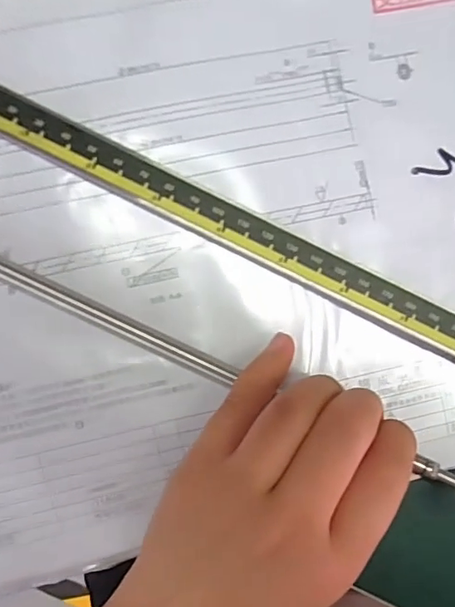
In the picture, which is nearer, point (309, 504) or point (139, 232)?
point (309, 504)

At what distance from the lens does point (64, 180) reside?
0.220 metres

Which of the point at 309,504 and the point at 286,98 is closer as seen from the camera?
the point at 309,504

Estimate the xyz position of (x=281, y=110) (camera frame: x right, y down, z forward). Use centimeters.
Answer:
(2.3, -7.2, 21.9)

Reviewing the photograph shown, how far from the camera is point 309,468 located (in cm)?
15.7

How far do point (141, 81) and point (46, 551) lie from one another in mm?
183

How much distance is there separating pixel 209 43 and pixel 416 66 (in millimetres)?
80

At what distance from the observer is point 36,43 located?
0.738 feet

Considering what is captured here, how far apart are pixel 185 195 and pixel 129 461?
4.10 inches

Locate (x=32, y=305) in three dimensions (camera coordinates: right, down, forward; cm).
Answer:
(-7.1, 0.4, 21.6)

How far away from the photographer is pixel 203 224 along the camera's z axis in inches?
8.19

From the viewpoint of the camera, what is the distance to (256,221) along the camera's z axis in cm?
20.8

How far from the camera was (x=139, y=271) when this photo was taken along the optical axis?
0.216 meters

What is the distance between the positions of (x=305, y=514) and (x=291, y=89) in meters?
0.160

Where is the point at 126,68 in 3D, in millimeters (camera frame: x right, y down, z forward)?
(-34, -84, 222)

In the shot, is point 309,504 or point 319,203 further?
point 319,203

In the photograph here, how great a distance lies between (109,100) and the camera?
21.9 cm

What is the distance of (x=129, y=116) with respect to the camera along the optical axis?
0.714 feet

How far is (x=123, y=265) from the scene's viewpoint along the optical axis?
216 millimetres

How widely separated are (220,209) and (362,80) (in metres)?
0.076
